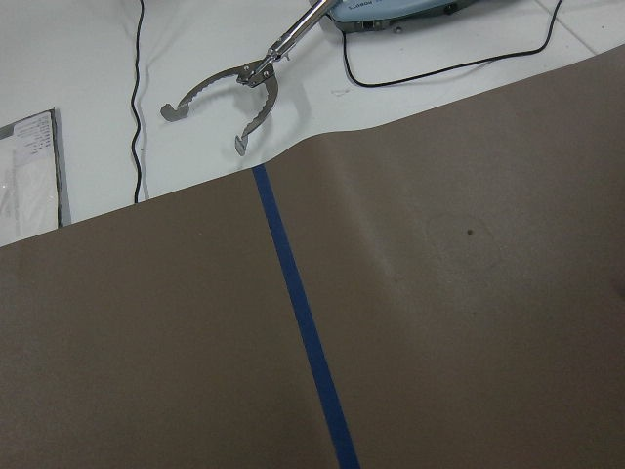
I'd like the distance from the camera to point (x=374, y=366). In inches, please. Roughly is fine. 10 inches
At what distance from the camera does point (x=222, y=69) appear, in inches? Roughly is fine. 24 inches
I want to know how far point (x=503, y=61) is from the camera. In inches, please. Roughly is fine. 21 inches
